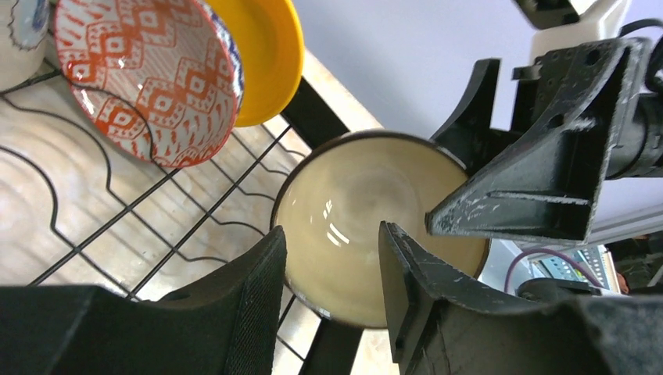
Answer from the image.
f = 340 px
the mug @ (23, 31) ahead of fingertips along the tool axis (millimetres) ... 85
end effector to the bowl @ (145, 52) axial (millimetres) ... 140
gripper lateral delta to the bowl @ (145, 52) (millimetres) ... left: 134
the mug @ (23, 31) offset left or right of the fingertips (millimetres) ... left: 156
